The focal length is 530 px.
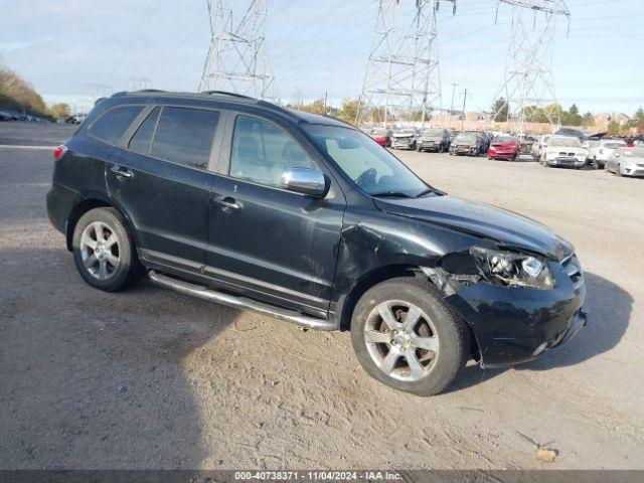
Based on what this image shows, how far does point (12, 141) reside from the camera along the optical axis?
24.8 meters

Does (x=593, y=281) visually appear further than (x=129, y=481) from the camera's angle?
Yes

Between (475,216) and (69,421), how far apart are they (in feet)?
9.68

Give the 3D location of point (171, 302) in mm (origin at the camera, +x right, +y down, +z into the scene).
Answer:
(-1377, 557, 4812)

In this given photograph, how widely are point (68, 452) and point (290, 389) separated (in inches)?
52.9

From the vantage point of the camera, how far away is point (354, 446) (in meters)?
2.93

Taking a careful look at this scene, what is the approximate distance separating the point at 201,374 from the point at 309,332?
1.14 metres

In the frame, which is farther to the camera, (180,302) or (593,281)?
(593,281)

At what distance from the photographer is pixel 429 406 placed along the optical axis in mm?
3416

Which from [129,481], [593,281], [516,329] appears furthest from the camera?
[593,281]

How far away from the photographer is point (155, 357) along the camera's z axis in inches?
147

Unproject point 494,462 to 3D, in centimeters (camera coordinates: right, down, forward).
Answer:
(95, 121, 289)

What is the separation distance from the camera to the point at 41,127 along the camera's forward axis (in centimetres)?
5084

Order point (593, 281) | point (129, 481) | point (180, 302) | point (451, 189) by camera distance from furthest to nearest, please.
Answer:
point (451, 189)
point (593, 281)
point (180, 302)
point (129, 481)

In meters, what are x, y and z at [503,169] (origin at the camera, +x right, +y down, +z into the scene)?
(8.33, -3.30, 24.11)

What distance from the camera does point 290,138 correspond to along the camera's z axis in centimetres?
404

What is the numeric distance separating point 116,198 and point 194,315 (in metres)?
1.27

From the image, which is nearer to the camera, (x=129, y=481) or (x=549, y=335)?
(x=129, y=481)

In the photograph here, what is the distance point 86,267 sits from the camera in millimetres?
4977

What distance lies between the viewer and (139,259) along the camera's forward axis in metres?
4.68

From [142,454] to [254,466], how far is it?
1.90ft

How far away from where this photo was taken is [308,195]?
12.4 ft

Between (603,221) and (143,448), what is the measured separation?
403 inches
